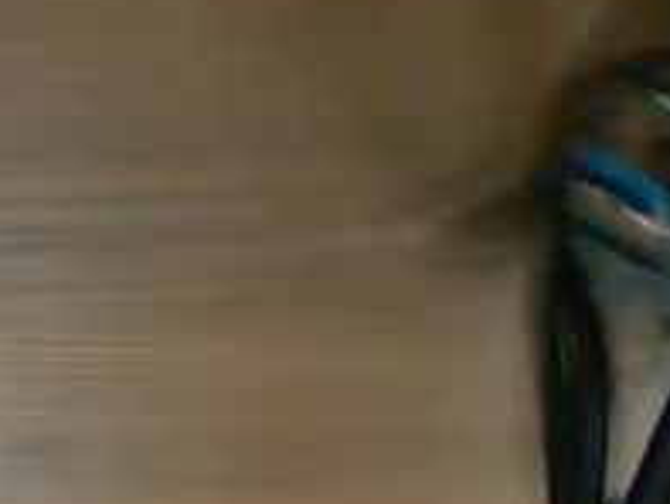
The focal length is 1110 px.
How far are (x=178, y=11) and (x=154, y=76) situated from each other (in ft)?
0.047

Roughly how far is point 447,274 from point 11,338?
3.90 inches

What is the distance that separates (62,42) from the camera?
243 mm

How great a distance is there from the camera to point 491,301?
264 millimetres

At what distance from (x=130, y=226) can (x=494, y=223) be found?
8.0cm

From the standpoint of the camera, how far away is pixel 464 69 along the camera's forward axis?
9.54 inches

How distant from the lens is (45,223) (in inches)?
10.21

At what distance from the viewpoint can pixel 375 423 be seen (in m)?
0.279

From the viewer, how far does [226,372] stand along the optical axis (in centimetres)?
27.4

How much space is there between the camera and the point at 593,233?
10.05 inches

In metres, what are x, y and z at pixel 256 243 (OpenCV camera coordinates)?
(-0.016, -0.002, 0.260)

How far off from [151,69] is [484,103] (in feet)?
0.226

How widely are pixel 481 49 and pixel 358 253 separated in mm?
54

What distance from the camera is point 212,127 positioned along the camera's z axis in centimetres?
24.9

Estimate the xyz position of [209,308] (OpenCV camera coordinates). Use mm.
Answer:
(-27, 13, 267)

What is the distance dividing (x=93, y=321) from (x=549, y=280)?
4.12 inches

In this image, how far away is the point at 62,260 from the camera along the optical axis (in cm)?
26.3

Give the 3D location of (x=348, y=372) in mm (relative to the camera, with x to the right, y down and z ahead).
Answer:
(4, 29, 273)
